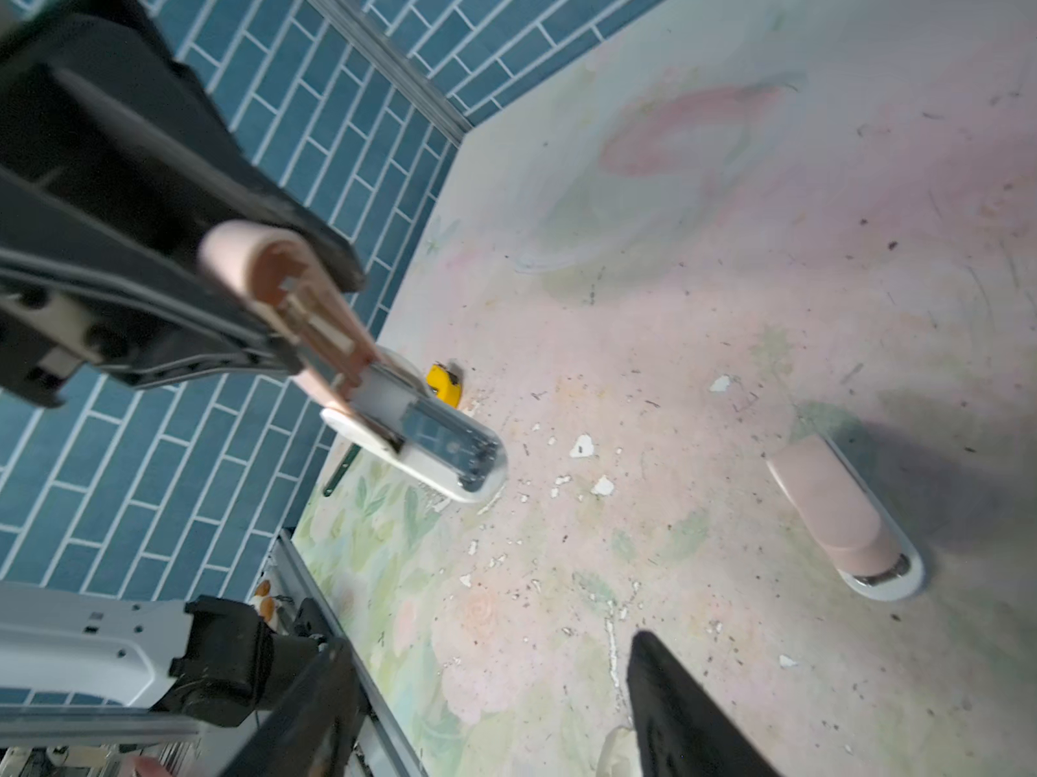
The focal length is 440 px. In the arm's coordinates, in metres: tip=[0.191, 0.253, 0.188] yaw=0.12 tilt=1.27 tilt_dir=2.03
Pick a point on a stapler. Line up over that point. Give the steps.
Stapler: pixel (418, 430)
Going straight down, the gripper lands at: (773, 707)
Error right in the image ≈ -0.018 m
Error up in the image ≈ 0.060 m
Image right, in the arm's axes = (cos(yaw), sin(yaw)) = (cos(0.12), sin(0.12)) = (0.993, 0.120)
Image up, in the arm's axes = (-sin(yaw), cos(yaw)) = (-0.120, 0.993)
Move = error right × image right + error up × image up = -0.018 × (0.993, 0.120) + 0.060 × (-0.120, 0.993) = (-0.025, 0.057) m
Goal = tip + move = (0.191, 0.253) + (-0.025, 0.057) = (0.166, 0.310) m
Length of the move = √((-0.025)² + 0.057²) = 0.062 m
Lined up before the move (within 0.02 m)? 0.062 ≥ 0.02, so no
